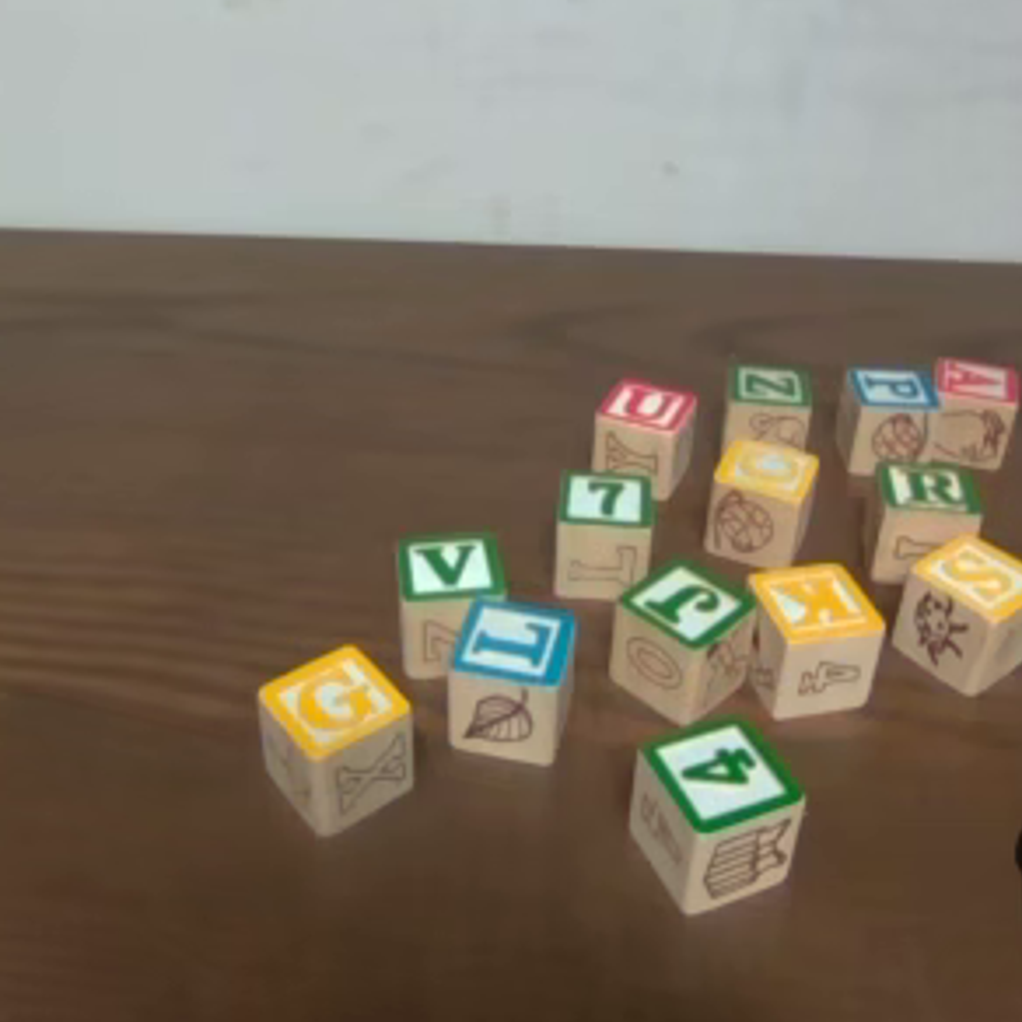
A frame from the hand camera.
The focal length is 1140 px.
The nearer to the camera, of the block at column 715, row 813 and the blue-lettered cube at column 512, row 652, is the block.
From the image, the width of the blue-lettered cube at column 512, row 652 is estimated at 3.3 cm.
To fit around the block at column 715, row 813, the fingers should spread 4.2 cm.
